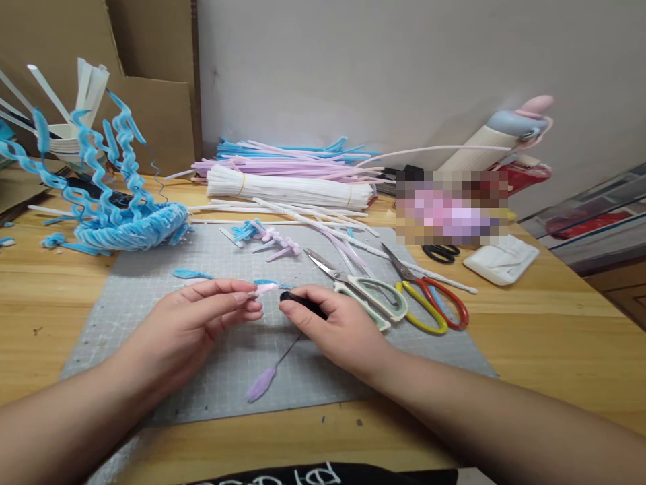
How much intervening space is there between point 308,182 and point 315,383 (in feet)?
1.229

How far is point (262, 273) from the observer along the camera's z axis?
0.286 meters

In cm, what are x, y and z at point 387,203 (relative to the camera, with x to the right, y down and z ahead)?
(13.3, -11.4, 51.3)

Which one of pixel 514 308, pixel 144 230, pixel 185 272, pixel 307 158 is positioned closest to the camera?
pixel 144 230

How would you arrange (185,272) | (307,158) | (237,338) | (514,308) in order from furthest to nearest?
(307,158)
(514,308)
(185,272)
(237,338)

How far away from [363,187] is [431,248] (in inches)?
7.25

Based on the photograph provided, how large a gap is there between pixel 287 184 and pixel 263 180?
44 millimetres

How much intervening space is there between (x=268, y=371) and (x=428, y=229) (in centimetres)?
42.0

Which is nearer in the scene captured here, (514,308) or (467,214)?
(514,308)

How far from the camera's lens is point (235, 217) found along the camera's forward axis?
34.4 cm

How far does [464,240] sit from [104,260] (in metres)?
0.581

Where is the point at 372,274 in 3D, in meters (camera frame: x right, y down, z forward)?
(0.069, 0.064, 0.345)

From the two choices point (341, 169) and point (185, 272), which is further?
point (341, 169)

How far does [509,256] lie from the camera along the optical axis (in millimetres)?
438

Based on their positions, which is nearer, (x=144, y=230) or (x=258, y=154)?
(x=144, y=230)

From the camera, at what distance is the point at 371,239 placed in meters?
0.408

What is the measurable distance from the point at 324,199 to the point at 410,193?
0.191m

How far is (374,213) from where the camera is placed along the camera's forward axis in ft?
1.580

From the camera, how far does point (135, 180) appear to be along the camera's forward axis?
20.1cm

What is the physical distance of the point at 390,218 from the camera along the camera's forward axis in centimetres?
48.5

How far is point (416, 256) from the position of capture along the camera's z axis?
1.397 ft

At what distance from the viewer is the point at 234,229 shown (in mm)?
311

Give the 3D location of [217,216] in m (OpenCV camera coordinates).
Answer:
(-0.178, -0.059, 0.333)
